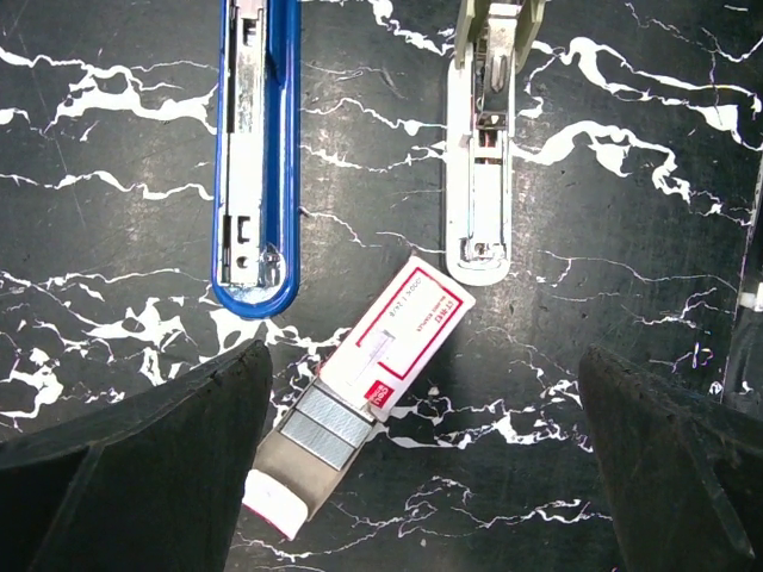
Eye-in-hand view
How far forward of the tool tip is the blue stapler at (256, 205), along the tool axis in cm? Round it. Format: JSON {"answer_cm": 7}
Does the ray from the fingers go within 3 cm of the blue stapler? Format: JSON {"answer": false}
